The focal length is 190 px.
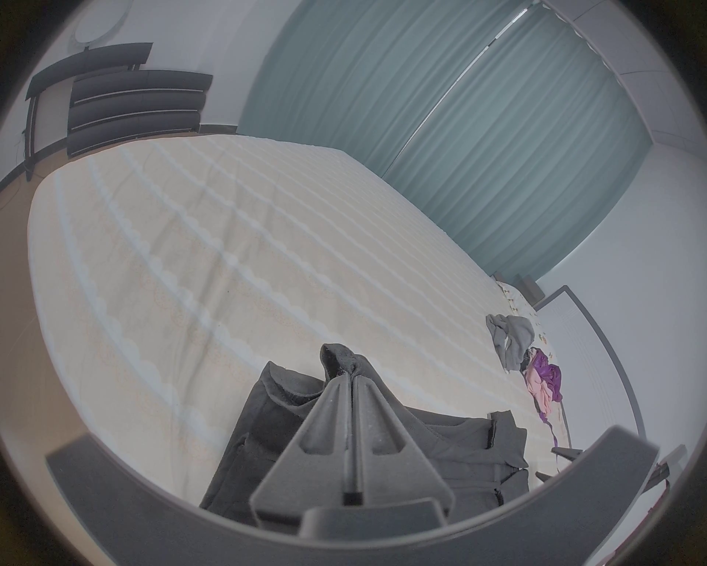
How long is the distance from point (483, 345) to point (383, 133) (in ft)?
4.99

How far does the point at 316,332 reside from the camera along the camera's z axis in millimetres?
227

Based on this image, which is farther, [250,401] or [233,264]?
[233,264]

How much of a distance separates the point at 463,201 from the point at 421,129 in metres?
0.64

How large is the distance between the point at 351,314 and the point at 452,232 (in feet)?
4.98

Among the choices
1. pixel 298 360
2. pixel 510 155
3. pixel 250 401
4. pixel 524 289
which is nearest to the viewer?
pixel 250 401

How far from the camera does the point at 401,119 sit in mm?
1127

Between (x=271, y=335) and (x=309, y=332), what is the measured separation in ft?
0.15

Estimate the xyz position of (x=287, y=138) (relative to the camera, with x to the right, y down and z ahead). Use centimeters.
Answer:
(-59.1, -132.4, 143.9)

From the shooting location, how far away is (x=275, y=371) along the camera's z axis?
0.545 ft

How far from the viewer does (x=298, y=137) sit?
141.3 centimetres

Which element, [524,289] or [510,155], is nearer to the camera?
[510,155]

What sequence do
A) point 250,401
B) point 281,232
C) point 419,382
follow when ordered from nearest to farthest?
point 250,401, point 419,382, point 281,232

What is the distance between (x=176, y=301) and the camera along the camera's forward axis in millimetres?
151

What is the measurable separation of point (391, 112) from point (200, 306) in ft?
5.48

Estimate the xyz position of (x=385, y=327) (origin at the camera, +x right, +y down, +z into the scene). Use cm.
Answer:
(5.2, 7.0, 29.8)

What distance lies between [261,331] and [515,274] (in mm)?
2063

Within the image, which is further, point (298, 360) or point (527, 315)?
point (527, 315)

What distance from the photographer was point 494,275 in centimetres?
150.1

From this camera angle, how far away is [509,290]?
1.16 m

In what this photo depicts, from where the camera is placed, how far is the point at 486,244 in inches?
55.64

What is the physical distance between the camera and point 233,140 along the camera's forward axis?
432 mm

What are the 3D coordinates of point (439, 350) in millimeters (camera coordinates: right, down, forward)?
(168, 130, 339)
